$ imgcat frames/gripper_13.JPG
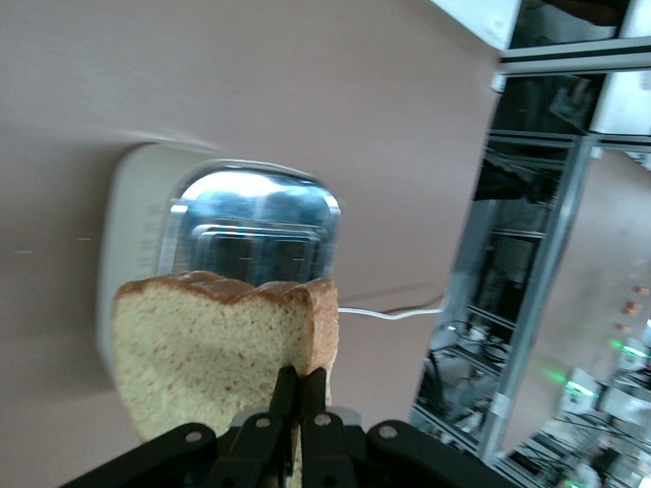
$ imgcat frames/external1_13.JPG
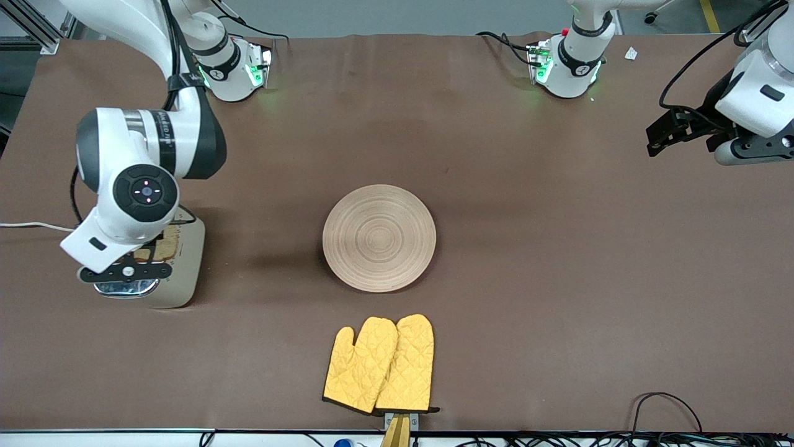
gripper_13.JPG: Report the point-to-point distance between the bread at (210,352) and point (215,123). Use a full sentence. Measured point to point, the bread at (210,352) and point (215,123) are 0.331 metres apart.
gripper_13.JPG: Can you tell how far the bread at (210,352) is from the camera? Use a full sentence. The bread at (210,352) has a depth from the camera of 0.163 metres.
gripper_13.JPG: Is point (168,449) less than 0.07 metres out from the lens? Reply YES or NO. NO
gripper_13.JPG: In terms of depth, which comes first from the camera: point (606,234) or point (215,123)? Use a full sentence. Point (606,234) and point (215,123) differ in depth, and the closer of them is point (215,123).
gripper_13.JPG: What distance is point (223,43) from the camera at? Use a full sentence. Point (223,43) appears at a camera distance of 0.413 metres.
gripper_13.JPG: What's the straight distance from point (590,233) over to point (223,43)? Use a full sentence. In the real scene, point (590,233) and point (223,43) are separated by 1.503 metres, point to point.
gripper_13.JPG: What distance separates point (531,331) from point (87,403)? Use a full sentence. The vector from point (531,331) to point (87,403) has a length of 1.376 metres.
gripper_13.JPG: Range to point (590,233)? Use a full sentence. In camera coordinates, point (590,233) has a depth of 1.443 metres.
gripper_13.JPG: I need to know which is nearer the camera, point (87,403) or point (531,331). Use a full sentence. Comparing point (87,403) with point (531,331), the nearer to the camera is point (87,403).
